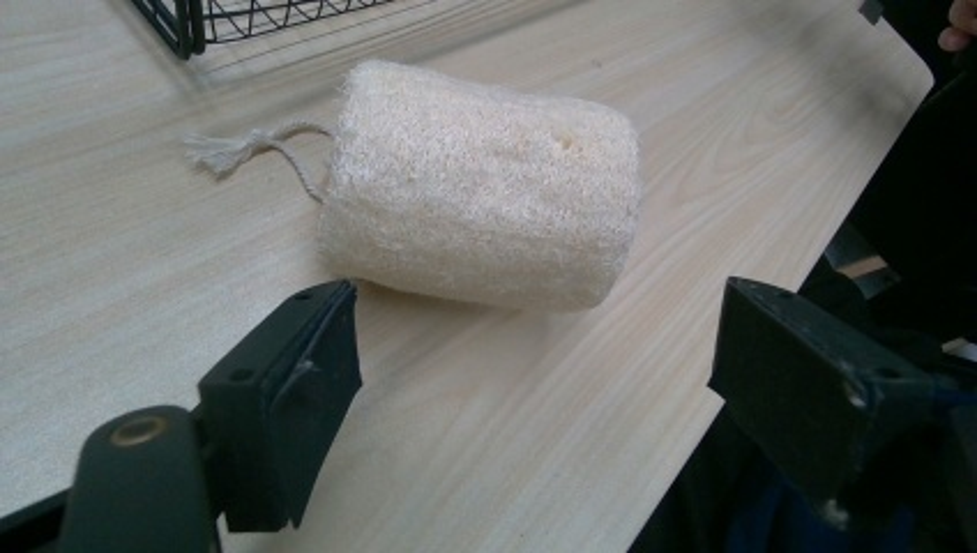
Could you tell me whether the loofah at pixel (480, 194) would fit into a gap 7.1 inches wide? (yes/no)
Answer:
Yes
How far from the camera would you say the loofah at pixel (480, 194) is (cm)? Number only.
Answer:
12.7
